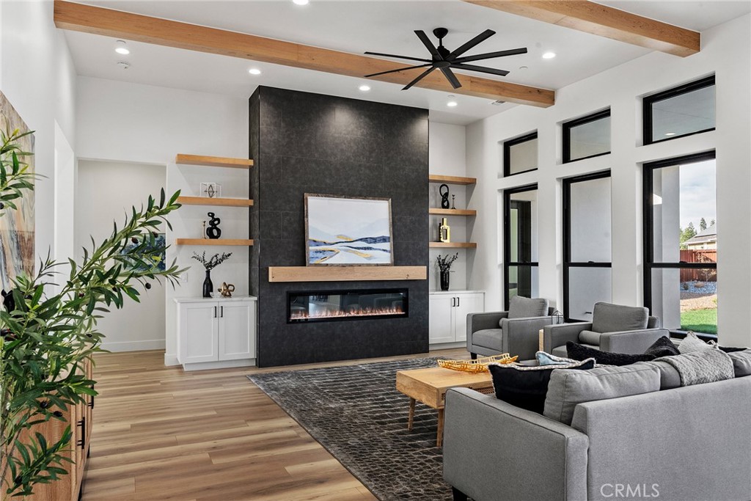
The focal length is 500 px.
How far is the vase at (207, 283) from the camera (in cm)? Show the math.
Edge pixels: (208, 269), (207, 298)
True span: about 31.3 cm
Span in pixels = sqrt((208 - 207)^2 + (298 - 269)^2) = 29 px
Depth = focal length * true span / span in pixels = 500 * 31.3 / 29 = 539.7 cm
